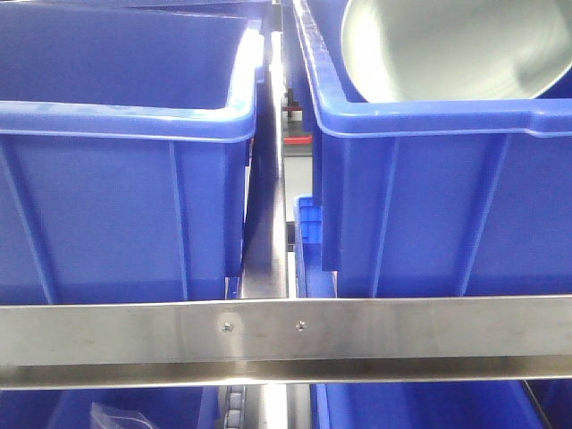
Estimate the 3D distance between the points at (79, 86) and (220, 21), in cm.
20.4
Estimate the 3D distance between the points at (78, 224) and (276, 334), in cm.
16.8
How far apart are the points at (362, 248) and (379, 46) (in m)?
0.26
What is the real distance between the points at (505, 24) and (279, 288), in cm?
33.1
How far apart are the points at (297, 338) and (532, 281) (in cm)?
18.8
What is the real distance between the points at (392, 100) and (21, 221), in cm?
34.7
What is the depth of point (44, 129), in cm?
24.9
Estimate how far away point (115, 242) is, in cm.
31.5
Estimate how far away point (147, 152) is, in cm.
27.5
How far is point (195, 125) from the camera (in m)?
0.25
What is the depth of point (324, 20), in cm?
65.8
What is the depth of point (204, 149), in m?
0.28
